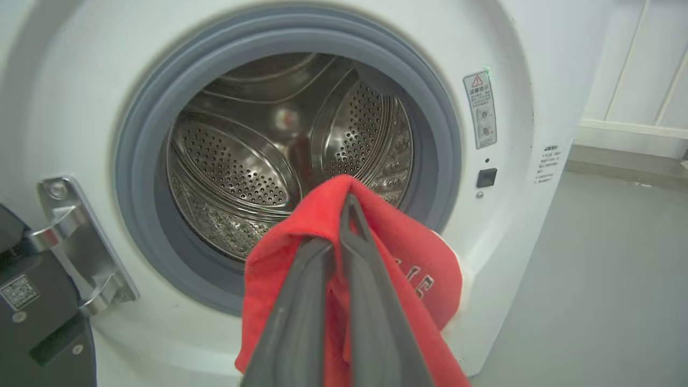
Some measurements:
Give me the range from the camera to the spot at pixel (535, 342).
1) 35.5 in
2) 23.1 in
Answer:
2
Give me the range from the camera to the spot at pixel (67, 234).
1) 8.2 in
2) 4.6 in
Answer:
1
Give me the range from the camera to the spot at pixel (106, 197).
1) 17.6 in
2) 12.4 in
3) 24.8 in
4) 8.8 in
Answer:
4
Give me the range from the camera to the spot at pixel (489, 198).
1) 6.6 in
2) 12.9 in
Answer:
2
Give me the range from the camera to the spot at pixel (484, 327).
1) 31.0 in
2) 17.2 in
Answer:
2
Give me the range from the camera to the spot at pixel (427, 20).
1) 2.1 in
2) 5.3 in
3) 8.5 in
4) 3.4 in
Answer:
3
